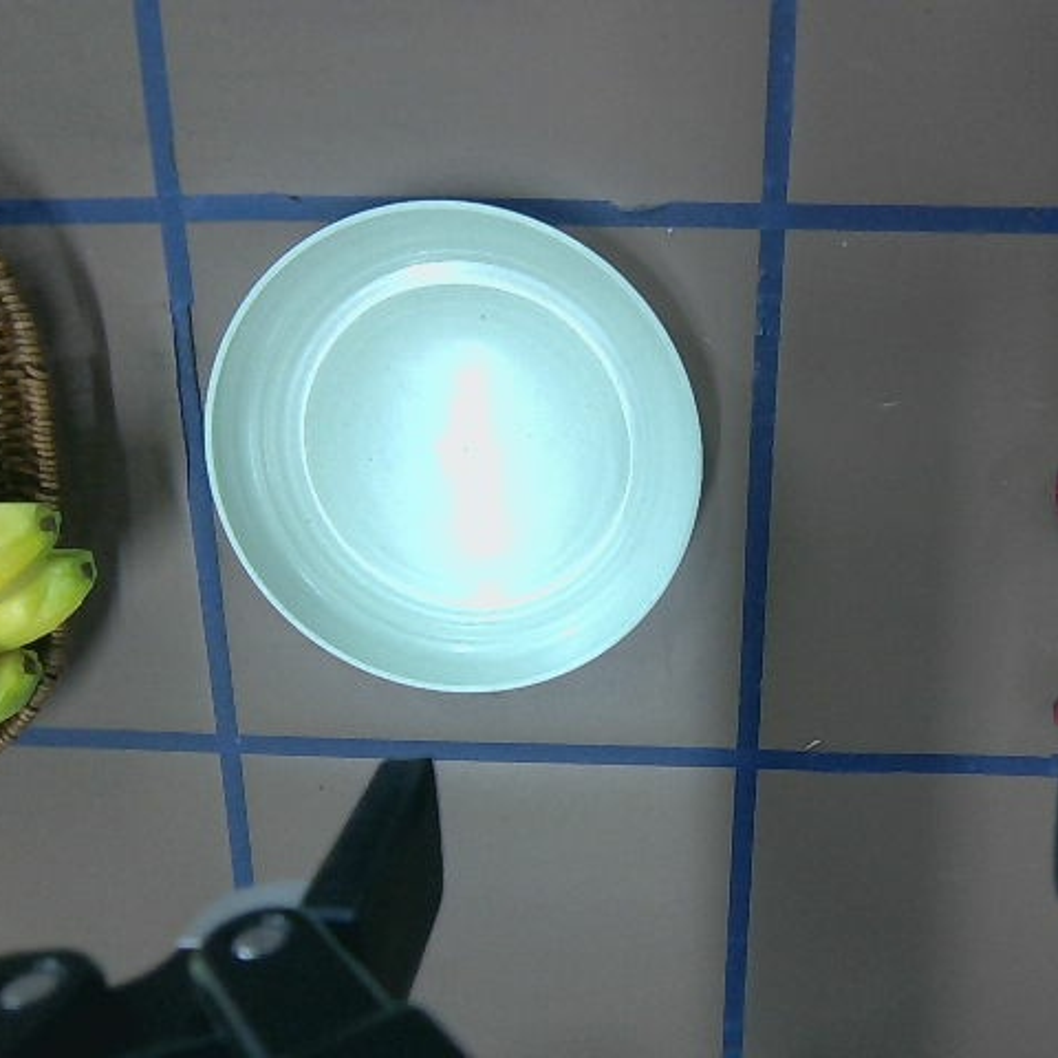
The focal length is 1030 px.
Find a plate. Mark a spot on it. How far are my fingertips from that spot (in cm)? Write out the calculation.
Where the fingertips would meet: pixel (746, 776), depth ≈ 15.9 cm
Plate: pixel (457, 452), depth ≈ 42.7 cm
Forward = object depth - fingertip depth = 42.7 - 15.9 = 26.8 cm
Right of the fingertips ≈ -10.0 cm
Down from the fingertips ≈ -6.9 cm
Straight-line distance = √(forward² + right² + down²) = √(26.8² + (-10.0)² + (-6.9)²) = 29.4 cm
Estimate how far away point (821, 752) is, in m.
0.469
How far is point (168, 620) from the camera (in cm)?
45.8
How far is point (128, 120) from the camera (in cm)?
39.8
